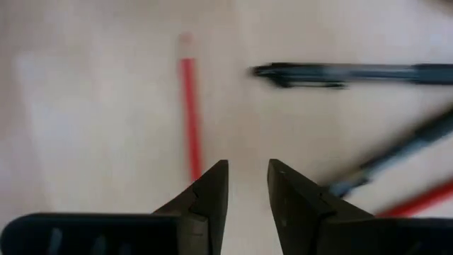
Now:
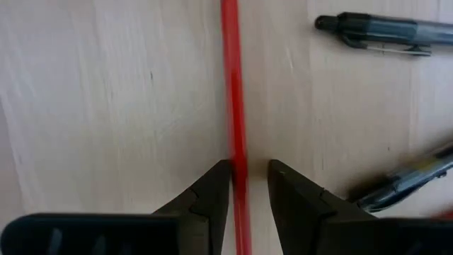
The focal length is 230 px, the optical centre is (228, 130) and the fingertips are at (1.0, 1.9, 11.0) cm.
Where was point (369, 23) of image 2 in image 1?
[290, 69]
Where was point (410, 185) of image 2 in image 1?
[341, 190]
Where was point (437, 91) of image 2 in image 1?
[357, 112]
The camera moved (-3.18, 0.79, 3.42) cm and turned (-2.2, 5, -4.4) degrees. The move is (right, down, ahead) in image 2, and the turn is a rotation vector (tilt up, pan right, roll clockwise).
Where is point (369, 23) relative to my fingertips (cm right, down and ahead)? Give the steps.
In image 1: (290, 69)
Lens distortion: small
Without the rotation = (290, 69) rotated by (2.2, -5, 4.4) degrees = (274, 65)
Shift in x = 274 - 369 = -95 px
Pixels from centre = 274 - 228 = 46 px
Depth = (focal length · move right - pixels from centre · move ahead) / shift = (230 · (-3.18) - 46 · 3.42) / (-95) = (-731.4 - 157.32) / (-95) = -888.72 / (-95) = 9.4 cm
Right of the camera = (x - centre x) · depth / focal length = (369 - 228) · 9.4 / 230 = 5.8 cm
Down from the camera = (y - centre y) · depth / focal length = (23 - 130) · 9.4 / 230 = -4.4 cm
Offset = (right, down, depth) - fingertips = (5.8, -4.4, 9.4) - (1.0, 1.9, 11.0) = (4.8, -6.3, -1.6) cm
Between the fingers? no
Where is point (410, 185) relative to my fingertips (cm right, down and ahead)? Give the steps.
In image 1: (341, 190)
Lens distortion: small
Without the rotation = (341, 190) rotated by (2.2, -5, 4.4) degrees = (312, 186)
Shift in x = 312 - 410 = -98 px
Pixels from centre = 312 - 228 = 84 px
Depth = (focal length · move right - pixels from centre · move ahead) / shift = (230 · (-3.18) - 84 · 3.42) / (-98) = (-731.4 - 287.28) / (-98) = -1018.68 / (-98) = 10.4 cm
Right of the camera ≈ 8.4 cm
Down from the camera ≈ 2.6 cm
Offset = (right, down, depth) - fingertips = (8.4, 2.6, 10.4) - (1.0, 1.9, 11.0) = (7.4, 0.7, -0.6) cm
Between the fingers? no
